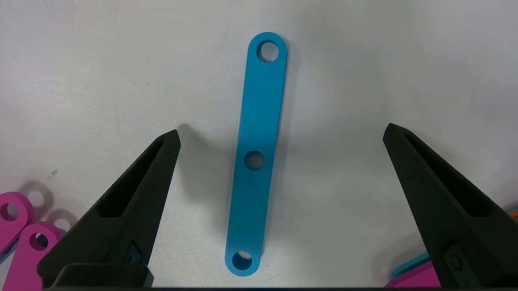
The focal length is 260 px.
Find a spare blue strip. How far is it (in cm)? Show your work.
Position in the image: (256, 153)
Endpoints: (239, 275), (270, 32)
Span in pixels = √((270 − 239)² + (275 − 32)²) = 245 px
True span ≈ 11.8 cm
Distance from the camera = focal length × true span ÷ span in pixels = 260 × 11.8 ÷ 245 = 12.5 cm
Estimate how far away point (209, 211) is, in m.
0.139
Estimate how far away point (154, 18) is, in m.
0.131
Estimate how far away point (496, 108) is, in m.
0.130
